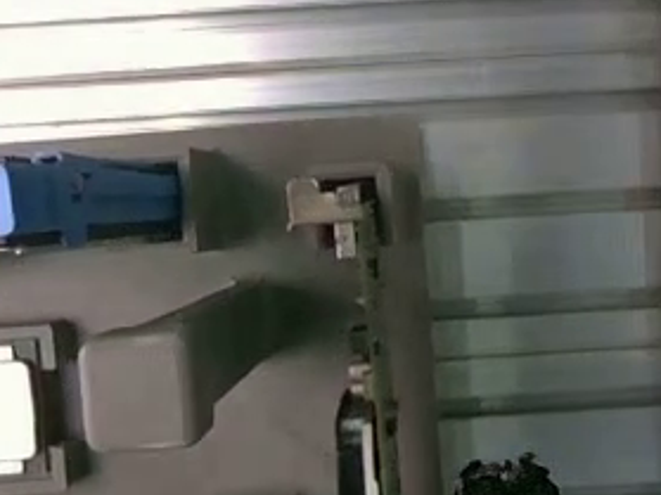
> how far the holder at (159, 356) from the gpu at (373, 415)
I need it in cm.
Around 8.9 cm.
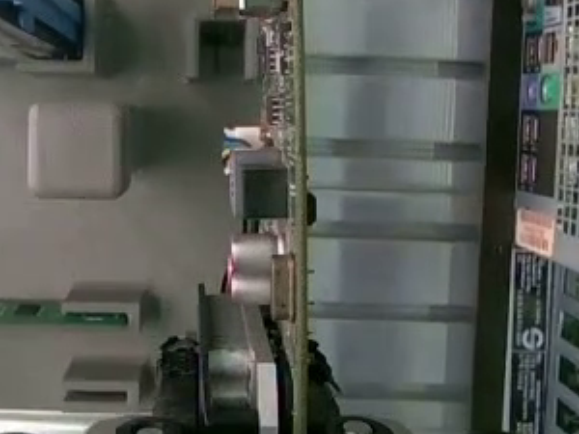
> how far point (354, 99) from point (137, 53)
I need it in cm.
Around 10.6 cm.
